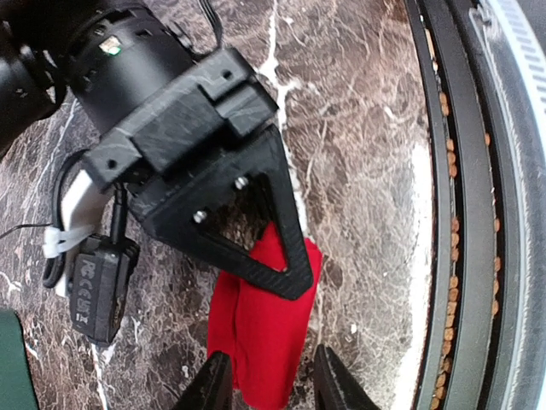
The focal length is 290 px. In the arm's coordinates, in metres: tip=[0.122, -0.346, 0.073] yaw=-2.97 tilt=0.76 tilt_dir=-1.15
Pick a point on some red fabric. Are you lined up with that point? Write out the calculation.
Red fabric: pixel (258, 328)
Going straight down, the gripper lands at: (293, 340)
Gap right in the picture ≈ -0.015 m
Gap up in the picture ≈ 0.007 m
Picture right, in the arm's axes = (cos(yaw), sin(yaw)) = (cos(-2.97), sin(-2.97)) = (-0.985, -0.171)
Picture up, in the arm's axes = (-sin(yaw), cos(yaw)) = (0.171, -0.985)
Move = gap right × picture right + gap up × picture up = -0.015 × (-0.985, -0.171) + 0.007 × (0.171, -0.985) = (0.016, -0.004) m
Target = tip + move = (0.122, -0.346) + (0.016, -0.004) = (0.138, -0.350) m
Distance to move = √(0.016² + (-0.004)²) = 0.016 m
Lined up (within 0.02 m)? 0.016 < 0.02, so yes
